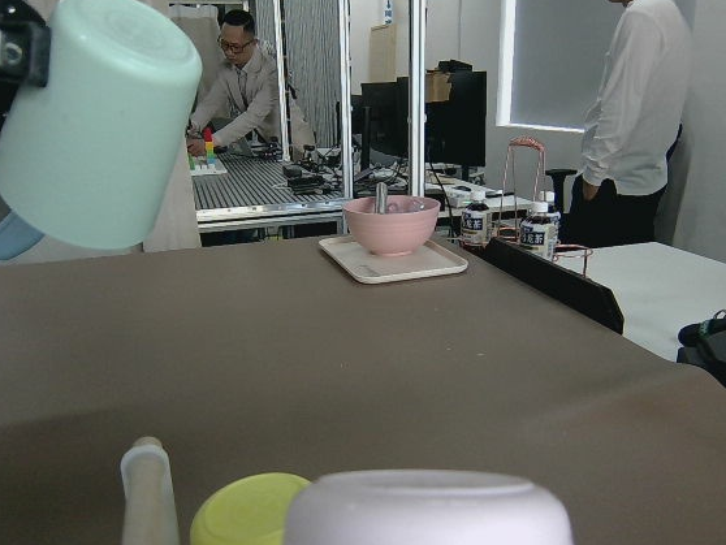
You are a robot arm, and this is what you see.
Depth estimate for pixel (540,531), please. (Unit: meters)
0.117

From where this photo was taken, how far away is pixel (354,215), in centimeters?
115.8

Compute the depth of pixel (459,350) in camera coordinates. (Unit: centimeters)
77.4

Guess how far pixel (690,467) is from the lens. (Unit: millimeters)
526

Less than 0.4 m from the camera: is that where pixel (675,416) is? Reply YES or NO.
NO

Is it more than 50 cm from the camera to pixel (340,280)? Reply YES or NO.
YES

